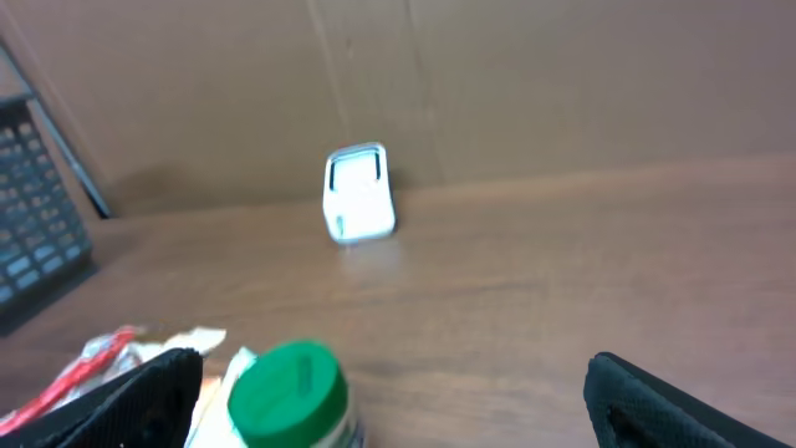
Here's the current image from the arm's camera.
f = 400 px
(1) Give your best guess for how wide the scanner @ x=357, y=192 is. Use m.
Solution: Approx. 0.093m.
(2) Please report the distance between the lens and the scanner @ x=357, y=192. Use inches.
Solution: Approx. 20.8in.
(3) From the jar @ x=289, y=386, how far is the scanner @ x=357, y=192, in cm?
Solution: Approx. 32.9cm.
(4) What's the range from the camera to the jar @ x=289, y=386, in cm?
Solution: Approx. 22.8cm.
